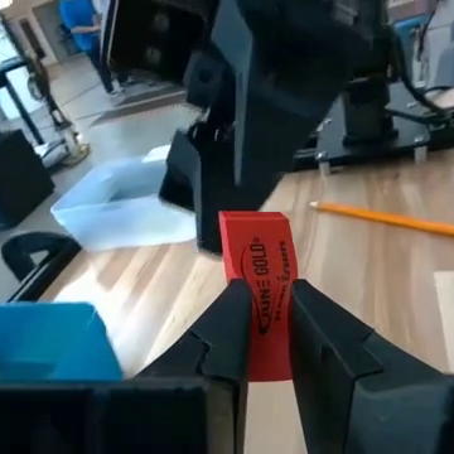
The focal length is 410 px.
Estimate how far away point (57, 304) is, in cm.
31.8
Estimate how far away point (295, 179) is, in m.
0.51
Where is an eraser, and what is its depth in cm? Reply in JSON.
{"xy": [261, 289], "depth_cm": 10.8}
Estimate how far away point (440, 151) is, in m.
0.46
